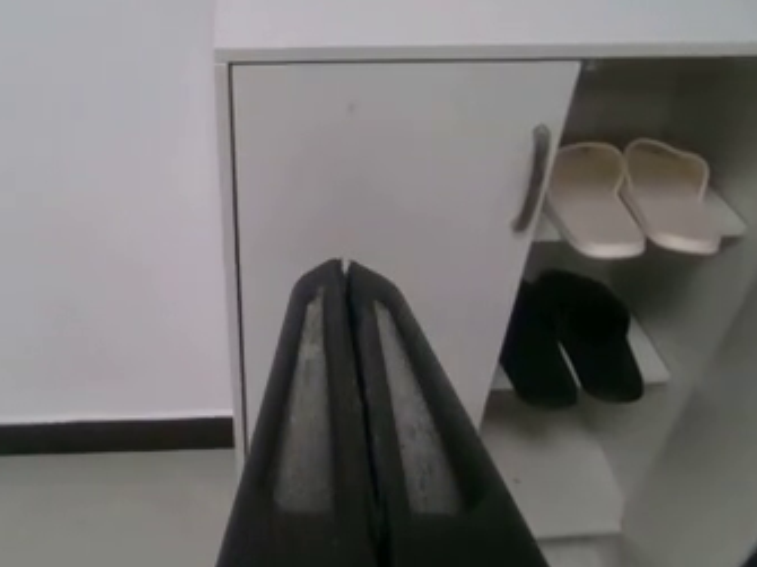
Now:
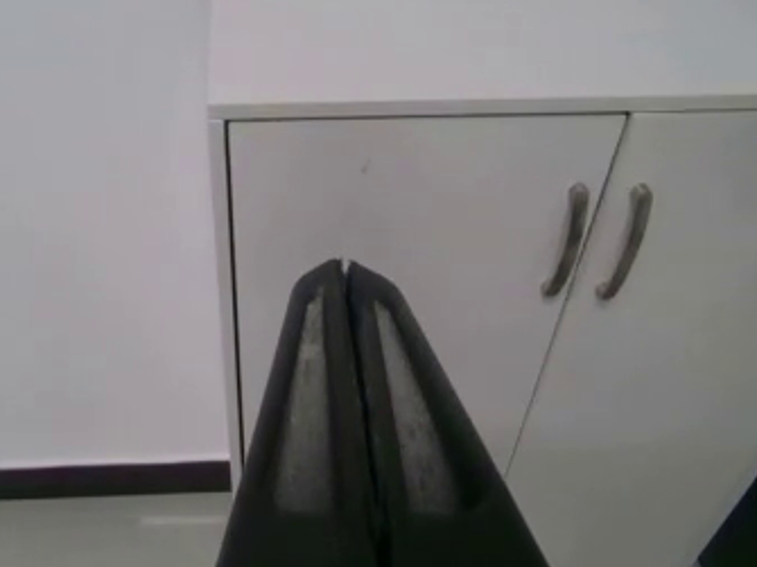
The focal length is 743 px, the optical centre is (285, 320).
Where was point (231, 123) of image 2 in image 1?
[235, 65]
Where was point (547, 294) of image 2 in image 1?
[517, 230]
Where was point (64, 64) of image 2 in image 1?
[81, 31]
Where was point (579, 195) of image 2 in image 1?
[541, 136]
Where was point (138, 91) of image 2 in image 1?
[149, 57]
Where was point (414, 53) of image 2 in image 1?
[396, 9]
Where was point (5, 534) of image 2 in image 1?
[20, 485]
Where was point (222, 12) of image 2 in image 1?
out of view
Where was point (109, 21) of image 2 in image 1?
out of view
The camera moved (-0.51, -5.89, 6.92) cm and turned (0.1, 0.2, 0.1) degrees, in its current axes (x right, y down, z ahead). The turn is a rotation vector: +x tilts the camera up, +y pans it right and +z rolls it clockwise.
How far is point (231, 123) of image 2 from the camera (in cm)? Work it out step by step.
In image 1: (235, 65)
Lens distortion: small
Without the rotation = (235, 65) rotated by (-0.1, -0.2, -0.1) degrees = (232, 66)
Shift in y = 66 - 123 = -57 px
Pixels from centre = 66 - 320 = -254 px
Depth = (focal length * move down - pixels from centre * move ahead) / shift = (743 * (-5.89) - (-254) * 6.92) / (-57) = (-4376.27 - (-1757.68)) / (-57) = -2618.59 / (-57) = 45.9 cm
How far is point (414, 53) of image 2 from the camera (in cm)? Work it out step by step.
In image 1: (396, 9)
Lens distortion: small
Without the rotation = (396, 9) rotated by (-0.1, -0.2, -0.1) degrees = (393, 10)
Shift in y = 10 - 53 = -43 px
Pixels from centre = 10 - 320 = -310 px
Depth = (focal length * move down - pixels from centre * move ahead) / shift = (743 * (-5.89) - (-310) * 6.92) / (-43) = (-4376.27 - (-2145.2)) / (-43) = -2231.07 / (-43) = 51.9 cm
